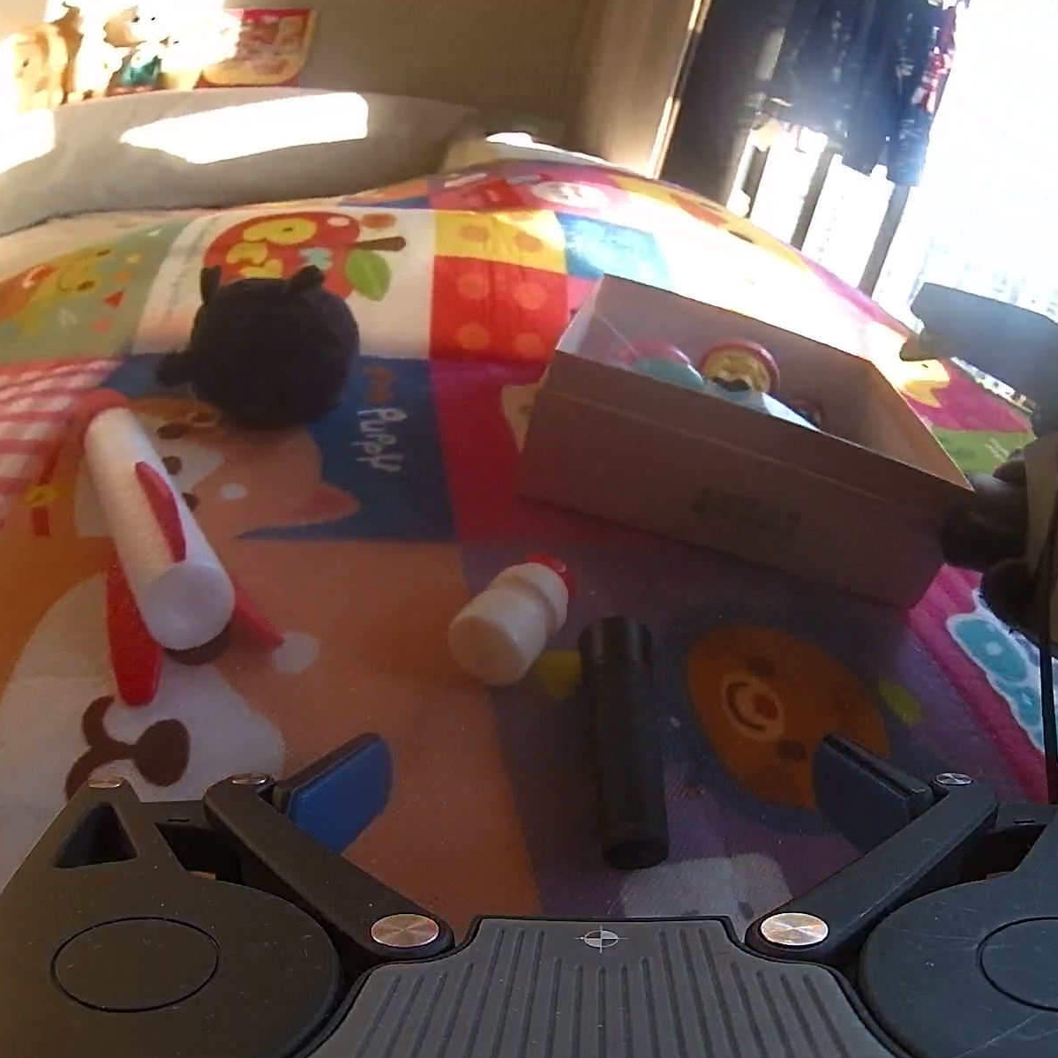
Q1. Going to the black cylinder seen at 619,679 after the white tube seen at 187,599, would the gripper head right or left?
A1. right

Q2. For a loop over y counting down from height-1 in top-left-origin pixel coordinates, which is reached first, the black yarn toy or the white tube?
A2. the white tube

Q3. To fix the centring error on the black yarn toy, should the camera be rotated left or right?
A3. left

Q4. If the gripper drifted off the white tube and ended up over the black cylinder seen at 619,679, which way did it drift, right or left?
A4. right

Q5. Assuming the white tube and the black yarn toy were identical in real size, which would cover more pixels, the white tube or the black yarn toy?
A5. the white tube

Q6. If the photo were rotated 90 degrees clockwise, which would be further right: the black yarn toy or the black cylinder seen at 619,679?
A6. the black yarn toy

